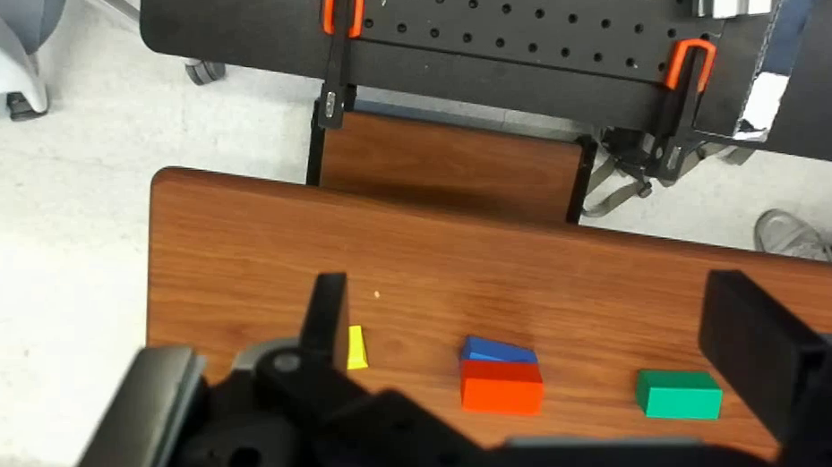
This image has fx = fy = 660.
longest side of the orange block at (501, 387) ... 6.7cm
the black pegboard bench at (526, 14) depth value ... 49.2cm
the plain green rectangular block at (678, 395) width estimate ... 4.1cm
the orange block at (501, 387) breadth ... 3.9cm
